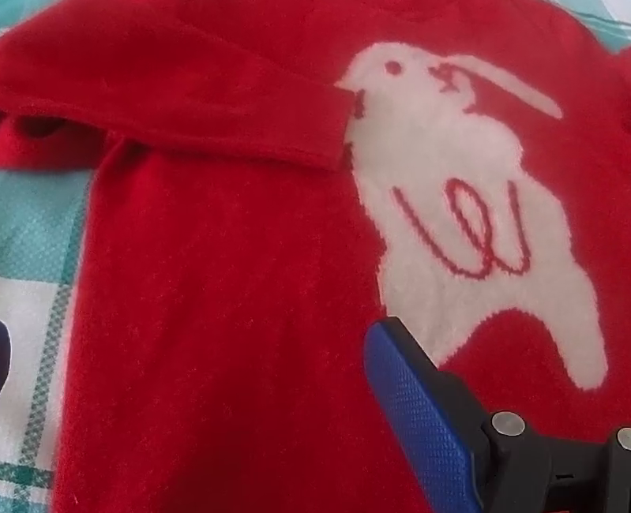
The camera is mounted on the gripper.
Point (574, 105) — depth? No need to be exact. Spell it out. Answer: Twenty-nine centimetres.
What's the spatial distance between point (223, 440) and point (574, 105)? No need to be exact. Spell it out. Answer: Twenty-nine centimetres.
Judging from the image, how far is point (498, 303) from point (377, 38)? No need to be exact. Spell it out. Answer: Eighteen centimetres.
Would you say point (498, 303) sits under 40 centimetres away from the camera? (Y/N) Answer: Y.
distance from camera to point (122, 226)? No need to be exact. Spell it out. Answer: Eighteen centimetres.
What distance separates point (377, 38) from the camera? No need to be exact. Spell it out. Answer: Twenty-eight centimetres.
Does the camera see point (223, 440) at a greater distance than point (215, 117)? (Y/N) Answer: N.
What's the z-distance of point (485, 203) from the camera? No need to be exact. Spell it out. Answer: Twenty-two centimetres.
